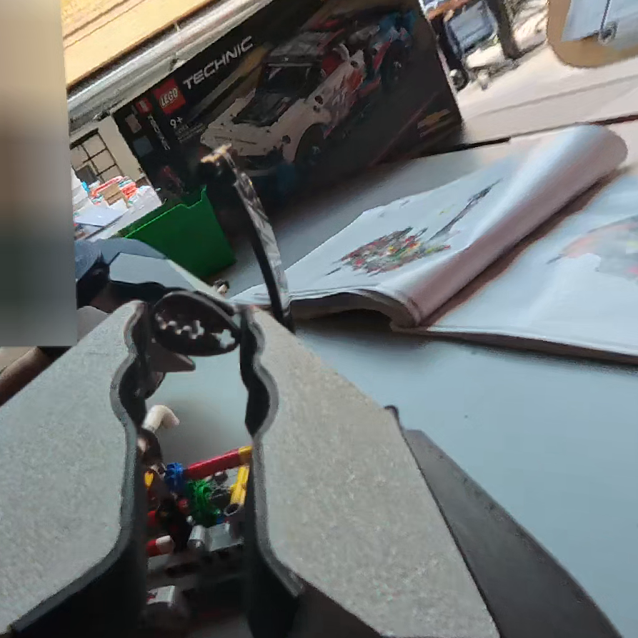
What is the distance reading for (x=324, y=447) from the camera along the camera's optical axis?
9.1 centimetres

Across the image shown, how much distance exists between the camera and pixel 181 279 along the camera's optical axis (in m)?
0.339

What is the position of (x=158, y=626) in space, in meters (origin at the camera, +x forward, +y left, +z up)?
(0.206, 0.063, -0.121)

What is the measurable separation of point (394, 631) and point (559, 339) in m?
0.238

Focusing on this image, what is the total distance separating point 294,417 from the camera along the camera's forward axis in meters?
0.097

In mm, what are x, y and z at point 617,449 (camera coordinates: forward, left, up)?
(217, -96, -46)

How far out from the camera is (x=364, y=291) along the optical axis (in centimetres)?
37.4

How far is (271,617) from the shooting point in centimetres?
7.1

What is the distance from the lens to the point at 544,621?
0.070 metres

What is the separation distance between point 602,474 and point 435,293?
0.163 m

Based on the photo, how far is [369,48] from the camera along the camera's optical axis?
2.743 feet

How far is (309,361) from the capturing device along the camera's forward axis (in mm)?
114

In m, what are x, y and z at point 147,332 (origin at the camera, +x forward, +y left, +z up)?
(0.124, 0.039, -0.004)

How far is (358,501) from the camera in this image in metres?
0.082
